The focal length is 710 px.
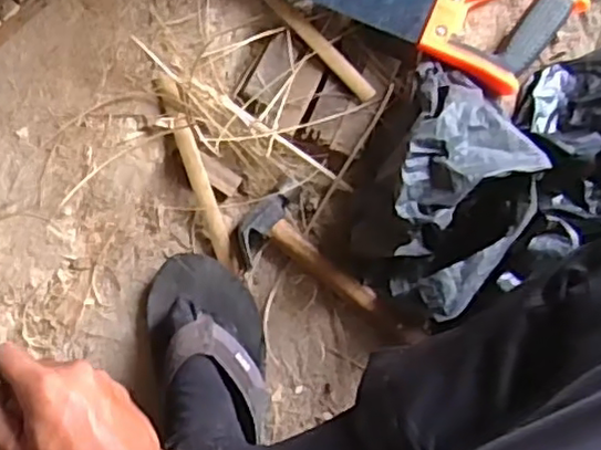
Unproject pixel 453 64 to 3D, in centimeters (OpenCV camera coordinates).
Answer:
(13.9, -15.2, 70.2)

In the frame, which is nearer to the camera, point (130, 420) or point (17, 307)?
point (130, 420)

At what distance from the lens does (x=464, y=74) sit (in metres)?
0.705

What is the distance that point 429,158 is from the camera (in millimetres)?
631

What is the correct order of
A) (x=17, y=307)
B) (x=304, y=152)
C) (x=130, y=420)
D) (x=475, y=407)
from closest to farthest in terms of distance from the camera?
(x=130, y=420) < (x=475, y=407) < (x=17, y=307) < (x=304, y=152)

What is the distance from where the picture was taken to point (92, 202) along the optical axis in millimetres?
669

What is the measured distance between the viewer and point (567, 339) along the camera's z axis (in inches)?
18.83

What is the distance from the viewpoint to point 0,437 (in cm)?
40.5

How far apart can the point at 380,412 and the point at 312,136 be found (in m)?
0.301

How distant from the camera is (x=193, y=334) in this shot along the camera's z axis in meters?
0.628

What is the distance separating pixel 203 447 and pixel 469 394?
211mm

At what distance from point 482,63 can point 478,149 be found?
105 millimetres

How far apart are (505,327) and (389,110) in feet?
0.920

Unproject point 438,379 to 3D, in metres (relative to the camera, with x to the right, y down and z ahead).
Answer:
(0.091, 0.106, 0.507)

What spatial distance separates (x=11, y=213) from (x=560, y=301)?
1.548 feet

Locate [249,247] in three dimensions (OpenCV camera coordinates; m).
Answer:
(-0.053, 0.021, 0.690)

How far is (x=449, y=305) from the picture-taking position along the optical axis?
0.640 metres

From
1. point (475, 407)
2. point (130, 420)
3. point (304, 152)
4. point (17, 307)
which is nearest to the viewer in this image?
point (130, 420)

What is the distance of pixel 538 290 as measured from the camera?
1.673 feet

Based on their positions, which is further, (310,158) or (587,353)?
(310,158)

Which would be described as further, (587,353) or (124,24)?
(124,24)

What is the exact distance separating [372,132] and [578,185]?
0.188 m

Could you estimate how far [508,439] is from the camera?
43.2 centimetres
